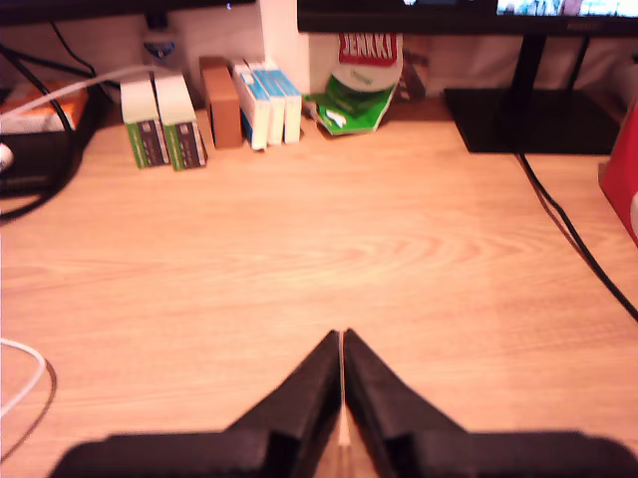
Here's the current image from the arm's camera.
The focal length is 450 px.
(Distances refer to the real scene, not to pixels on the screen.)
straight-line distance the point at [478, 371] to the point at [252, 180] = 27.3 cm
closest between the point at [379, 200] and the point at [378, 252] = The point at [378, 252]
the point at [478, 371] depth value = 26.5 cm
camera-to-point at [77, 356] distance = 27.3 cm
